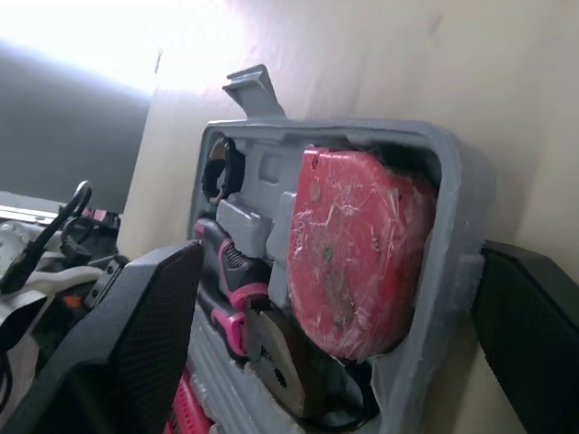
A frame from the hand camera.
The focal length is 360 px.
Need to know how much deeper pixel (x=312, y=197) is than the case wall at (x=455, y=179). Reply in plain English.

Just about 3.5 cm.

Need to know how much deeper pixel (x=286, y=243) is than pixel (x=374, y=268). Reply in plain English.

Just about 5.6 cm.

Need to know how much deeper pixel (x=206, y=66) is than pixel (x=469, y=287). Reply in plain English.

Just about 27.4 cm.

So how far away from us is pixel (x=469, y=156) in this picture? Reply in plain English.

The depth is 7.7 cm.

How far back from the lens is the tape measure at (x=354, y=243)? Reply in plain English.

I'd say 9.2 cm.

